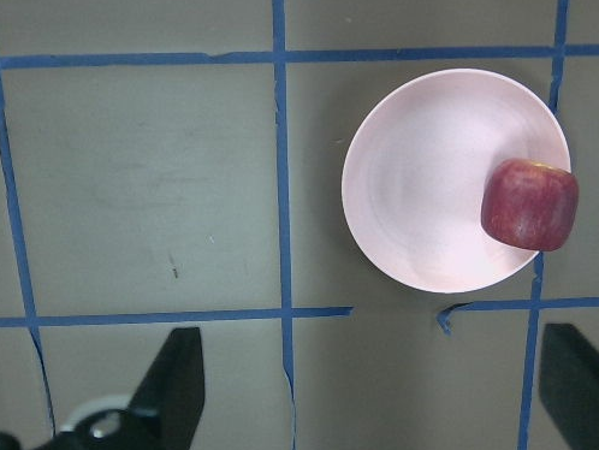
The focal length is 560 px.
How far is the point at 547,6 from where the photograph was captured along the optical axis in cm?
45.2

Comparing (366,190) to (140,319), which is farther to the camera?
(140,319)

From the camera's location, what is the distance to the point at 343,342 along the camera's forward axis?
0.546 metres

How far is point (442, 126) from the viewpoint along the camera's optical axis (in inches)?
18.80

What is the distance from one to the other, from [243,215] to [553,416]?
0.394m

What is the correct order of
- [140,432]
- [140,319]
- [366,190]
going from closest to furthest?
1. [140,432]
2. [366,190]
3. [140,319]

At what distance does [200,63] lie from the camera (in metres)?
0.470

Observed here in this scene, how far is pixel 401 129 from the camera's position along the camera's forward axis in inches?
18.72

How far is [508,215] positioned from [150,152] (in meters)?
0.303

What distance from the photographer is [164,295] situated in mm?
533

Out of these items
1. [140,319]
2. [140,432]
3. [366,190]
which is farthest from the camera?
[140,319]

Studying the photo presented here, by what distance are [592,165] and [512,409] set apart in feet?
0.842

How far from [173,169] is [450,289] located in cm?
26.8

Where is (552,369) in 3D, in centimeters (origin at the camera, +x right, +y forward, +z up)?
(6.2, 13.6, -3.6)

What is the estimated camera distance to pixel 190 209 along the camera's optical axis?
508 millimetres

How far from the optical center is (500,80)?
1.467 feet

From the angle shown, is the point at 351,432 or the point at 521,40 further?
the point at 351,432

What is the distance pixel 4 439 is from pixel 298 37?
411 mm

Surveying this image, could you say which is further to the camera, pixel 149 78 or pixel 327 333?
pixel 327 333

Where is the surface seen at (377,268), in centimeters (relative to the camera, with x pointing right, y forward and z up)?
(7.2, 52.3, -4.1)

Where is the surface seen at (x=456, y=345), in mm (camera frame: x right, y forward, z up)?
(153, 547, -118)

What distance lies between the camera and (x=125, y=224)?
1.682 feet

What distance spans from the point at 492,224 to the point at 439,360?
170mm
